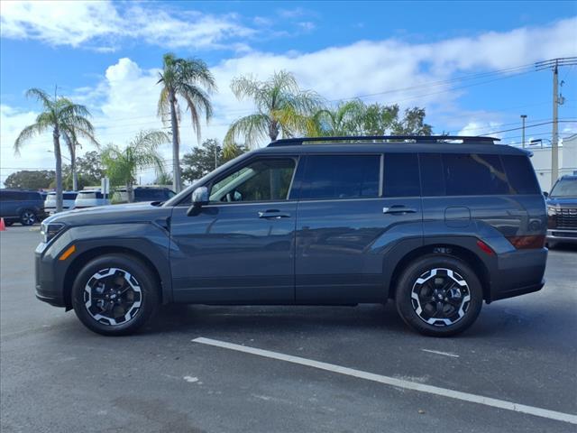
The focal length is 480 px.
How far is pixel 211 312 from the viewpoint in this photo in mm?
5871

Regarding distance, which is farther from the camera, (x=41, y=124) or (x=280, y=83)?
(x=41, y=124)

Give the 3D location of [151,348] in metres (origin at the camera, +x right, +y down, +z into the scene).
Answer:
(-1.30, 1.25, 4.59)

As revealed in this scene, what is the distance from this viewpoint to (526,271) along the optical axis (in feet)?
15.9

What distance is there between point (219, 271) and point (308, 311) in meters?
1.54

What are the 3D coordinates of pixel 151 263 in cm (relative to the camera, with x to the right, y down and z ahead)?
(-139, 48, 490)

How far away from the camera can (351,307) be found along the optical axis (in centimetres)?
603

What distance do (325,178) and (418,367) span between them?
1.99 meters

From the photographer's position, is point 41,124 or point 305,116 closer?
point 305,116

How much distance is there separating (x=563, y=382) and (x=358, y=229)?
2.10 meters

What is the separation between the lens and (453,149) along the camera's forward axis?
197 inches

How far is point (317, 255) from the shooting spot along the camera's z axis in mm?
4754

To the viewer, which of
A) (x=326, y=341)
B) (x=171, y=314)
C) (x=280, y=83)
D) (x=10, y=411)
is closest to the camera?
(x=10, y=411)

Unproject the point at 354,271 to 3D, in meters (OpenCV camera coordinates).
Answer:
(0.65, 0.55, 4.77)

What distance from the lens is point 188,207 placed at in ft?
15.8

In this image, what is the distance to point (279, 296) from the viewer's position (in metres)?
4.82

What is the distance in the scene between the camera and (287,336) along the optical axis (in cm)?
493

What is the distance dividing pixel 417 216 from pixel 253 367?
214 centimetres

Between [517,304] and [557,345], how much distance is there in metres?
1.61

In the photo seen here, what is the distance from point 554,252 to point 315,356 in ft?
30.4

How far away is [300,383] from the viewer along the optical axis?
148 inches

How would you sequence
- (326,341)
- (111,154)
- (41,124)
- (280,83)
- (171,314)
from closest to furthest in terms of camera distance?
(326,341) < (171,314) < (280,83) < (41,124) < (111,154)
